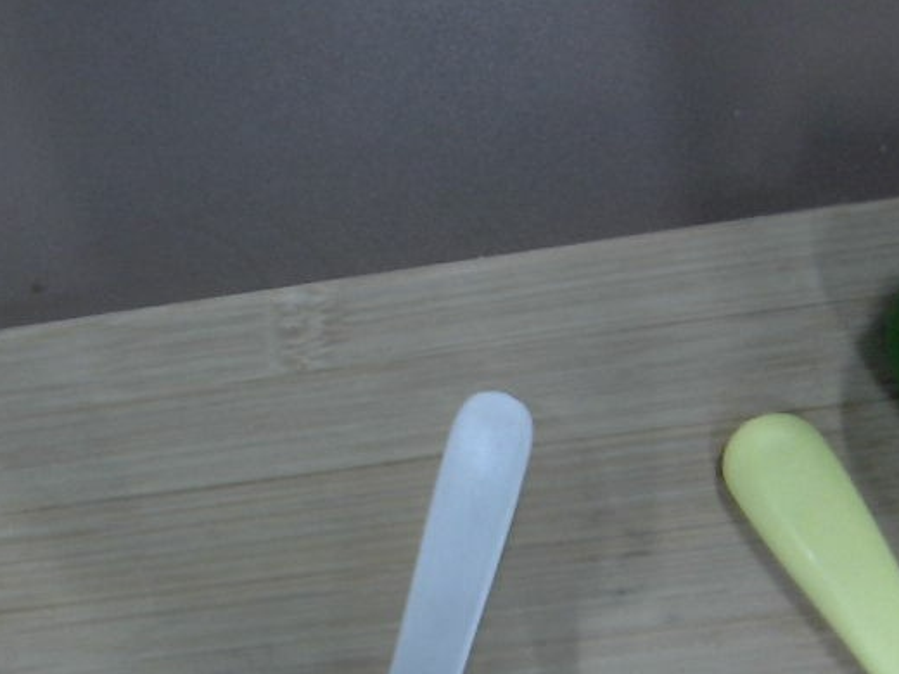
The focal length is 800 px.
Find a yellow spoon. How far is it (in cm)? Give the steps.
Location: (830, 543)
Opposite edges: (814, 609), (892, 554)
Span in the image = sqrt((892 - 814)**2 + (609 - 554)**2) = 95 px
Physical span ~ 1.9 cm
Depth = focal length * physical span / span in the image = 800 * 1.9 / 95 = 16.0 cm
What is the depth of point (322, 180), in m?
0.190
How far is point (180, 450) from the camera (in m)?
0.179
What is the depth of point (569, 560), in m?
0.177
